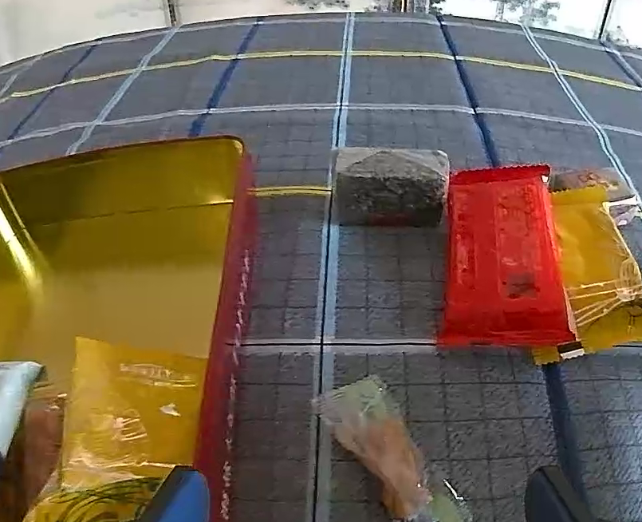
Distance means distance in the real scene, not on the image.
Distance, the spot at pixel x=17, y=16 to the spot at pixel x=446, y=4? I get 95.2 cm.
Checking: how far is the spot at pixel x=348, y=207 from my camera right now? Depth: 26.3 cm.
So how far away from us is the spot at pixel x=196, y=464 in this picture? Looks like 13.1 cm.
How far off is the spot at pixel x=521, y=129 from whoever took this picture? 34.3 cm.
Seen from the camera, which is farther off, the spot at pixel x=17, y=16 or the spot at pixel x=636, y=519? The spot at pixel x=17, y=16 is further.
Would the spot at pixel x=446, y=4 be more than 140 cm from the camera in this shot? No
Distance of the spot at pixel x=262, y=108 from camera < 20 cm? No
